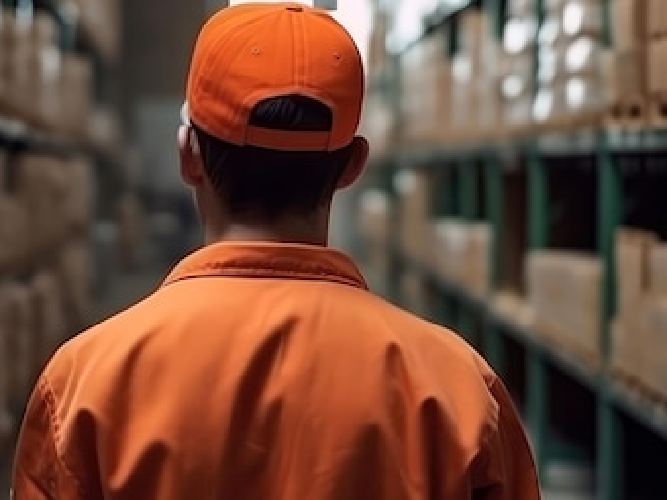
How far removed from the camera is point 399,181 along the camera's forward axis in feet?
47.0

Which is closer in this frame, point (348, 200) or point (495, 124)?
point (495, 124)

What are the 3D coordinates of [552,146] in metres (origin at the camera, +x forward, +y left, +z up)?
(7.06, -1.07, 0.51)

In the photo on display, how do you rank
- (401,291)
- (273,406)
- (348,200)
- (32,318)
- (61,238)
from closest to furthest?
(273,406), (32,318), (61,238), (401,291), (348,200)

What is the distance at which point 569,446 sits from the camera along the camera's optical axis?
26.9ft

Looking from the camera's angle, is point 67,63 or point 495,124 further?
point 67,63

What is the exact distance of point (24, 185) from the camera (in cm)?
936

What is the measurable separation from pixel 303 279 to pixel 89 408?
37 centimetres

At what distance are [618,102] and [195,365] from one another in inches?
162

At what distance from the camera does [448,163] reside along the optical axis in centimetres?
1221

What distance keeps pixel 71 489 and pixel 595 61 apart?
4852 millimetres

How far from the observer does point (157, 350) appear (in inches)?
79.1

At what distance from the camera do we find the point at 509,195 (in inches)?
360

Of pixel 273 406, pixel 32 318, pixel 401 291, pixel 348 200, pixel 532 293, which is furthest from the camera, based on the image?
pixel 348 200

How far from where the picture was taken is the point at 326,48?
212 centimetres

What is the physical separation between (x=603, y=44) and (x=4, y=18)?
12.2ft

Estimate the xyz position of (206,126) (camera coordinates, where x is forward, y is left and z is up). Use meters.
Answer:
(2.09, 0.18, 0.18)

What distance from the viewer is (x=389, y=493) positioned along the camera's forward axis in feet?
6.53

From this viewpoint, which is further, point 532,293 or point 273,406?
point 532,293

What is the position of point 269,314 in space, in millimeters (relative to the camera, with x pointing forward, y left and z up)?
(2034, 90, -91)

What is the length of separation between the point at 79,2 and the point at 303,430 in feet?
37.0

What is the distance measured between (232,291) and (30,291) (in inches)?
293

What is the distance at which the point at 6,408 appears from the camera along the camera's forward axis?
814cm
